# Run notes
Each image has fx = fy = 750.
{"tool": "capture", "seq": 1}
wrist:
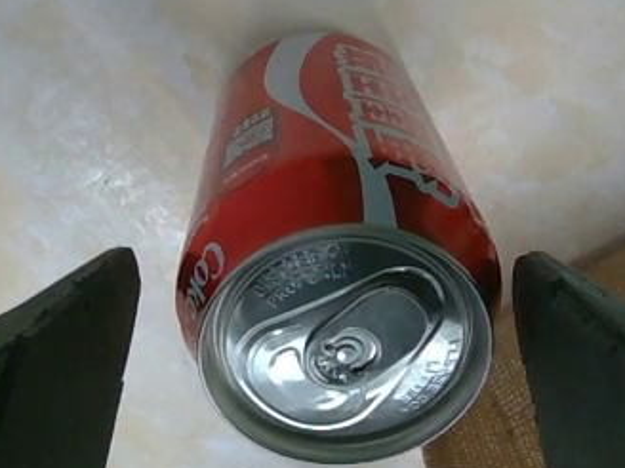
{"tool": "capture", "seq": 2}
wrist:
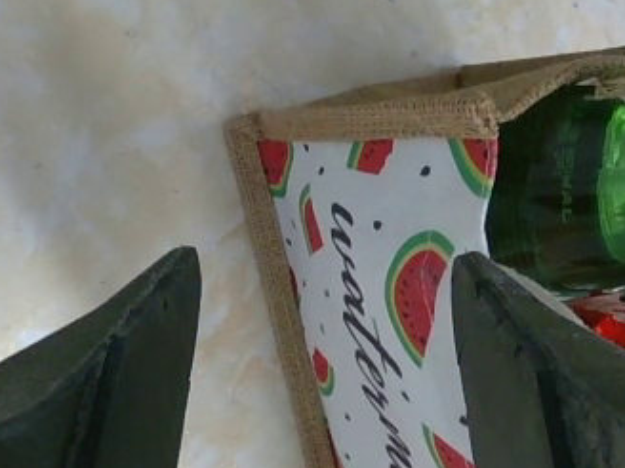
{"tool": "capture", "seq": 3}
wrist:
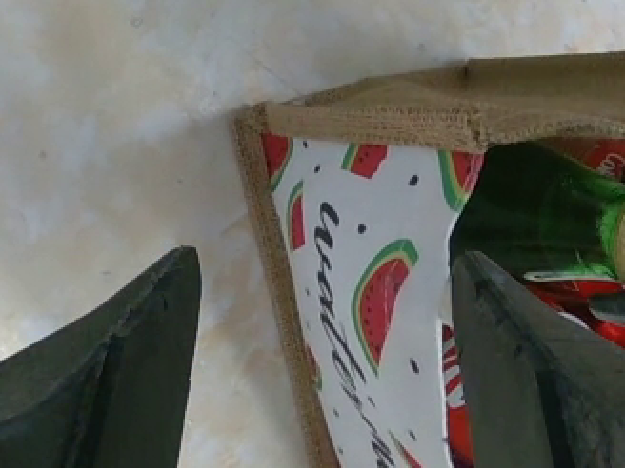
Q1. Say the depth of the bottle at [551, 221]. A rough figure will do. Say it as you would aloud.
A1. Twenty centimetres.

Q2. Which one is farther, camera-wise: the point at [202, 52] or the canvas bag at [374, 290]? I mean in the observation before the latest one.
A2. The point at [202, 52].

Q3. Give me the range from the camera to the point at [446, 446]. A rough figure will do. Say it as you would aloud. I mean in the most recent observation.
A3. Twenty-two centimetres.

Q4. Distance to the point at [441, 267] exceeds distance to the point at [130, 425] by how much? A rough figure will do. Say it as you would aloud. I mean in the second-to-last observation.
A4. Eleven centimetres.

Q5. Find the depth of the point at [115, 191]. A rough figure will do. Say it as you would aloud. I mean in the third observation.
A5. Twenty-nine centimetres.

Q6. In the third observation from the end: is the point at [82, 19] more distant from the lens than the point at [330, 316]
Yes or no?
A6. Yes.

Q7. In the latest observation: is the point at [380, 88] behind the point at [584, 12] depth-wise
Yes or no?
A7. No.

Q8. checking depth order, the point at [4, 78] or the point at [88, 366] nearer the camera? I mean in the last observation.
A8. The point at [88, 366].

